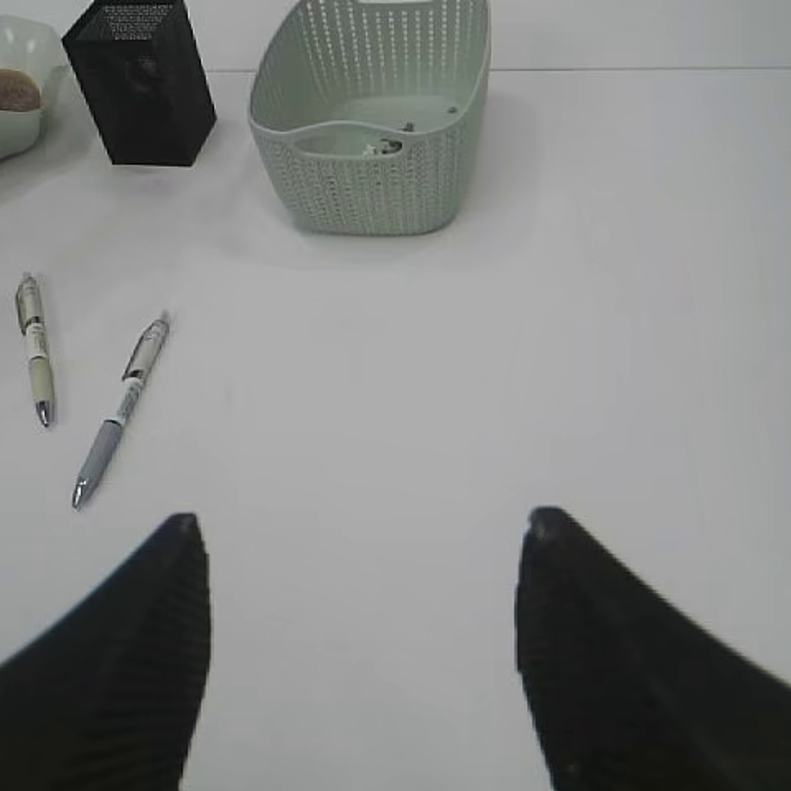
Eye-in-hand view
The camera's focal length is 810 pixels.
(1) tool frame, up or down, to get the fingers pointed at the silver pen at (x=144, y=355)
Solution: down
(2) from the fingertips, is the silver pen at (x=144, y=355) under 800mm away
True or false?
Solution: true
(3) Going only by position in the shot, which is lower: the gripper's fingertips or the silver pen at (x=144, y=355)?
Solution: the gripper's fingertips
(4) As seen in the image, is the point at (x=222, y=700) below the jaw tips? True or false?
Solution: true
